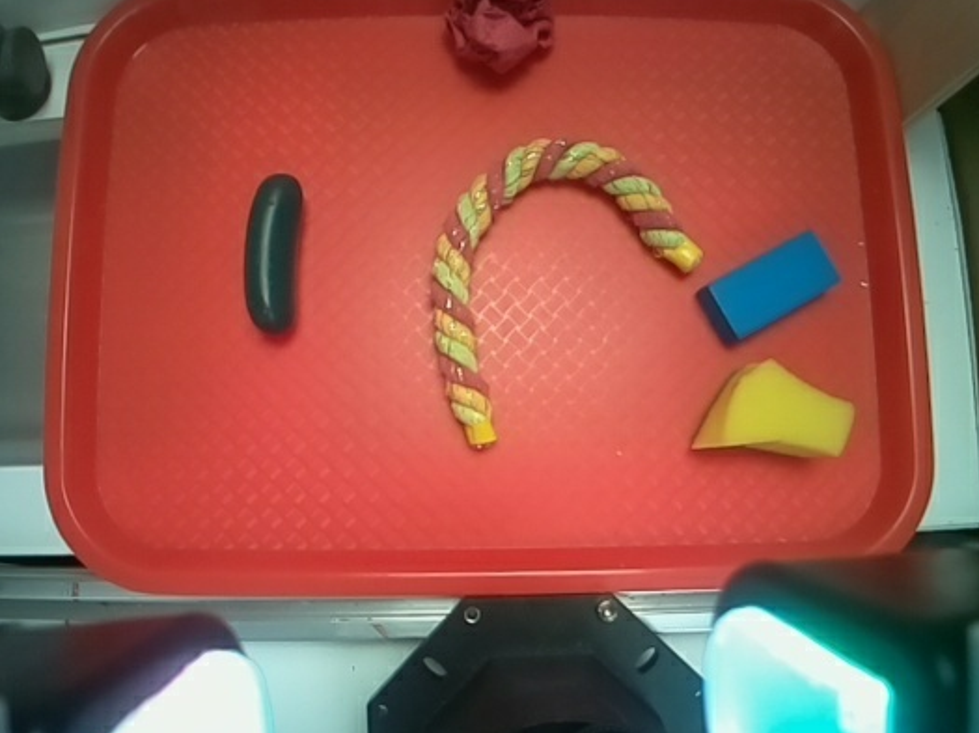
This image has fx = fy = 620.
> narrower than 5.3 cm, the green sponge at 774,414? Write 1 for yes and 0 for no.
1
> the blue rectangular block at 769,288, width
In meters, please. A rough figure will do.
Around 0.03 m across.
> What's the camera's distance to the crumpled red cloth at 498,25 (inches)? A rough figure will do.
Depth: 11 in.
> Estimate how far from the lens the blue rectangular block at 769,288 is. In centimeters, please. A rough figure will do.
That's 29 cm.
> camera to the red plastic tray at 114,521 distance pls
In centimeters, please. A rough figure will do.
I'd say 28 cm.
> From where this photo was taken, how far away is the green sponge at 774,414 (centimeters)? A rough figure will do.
I'd say 27 cm.
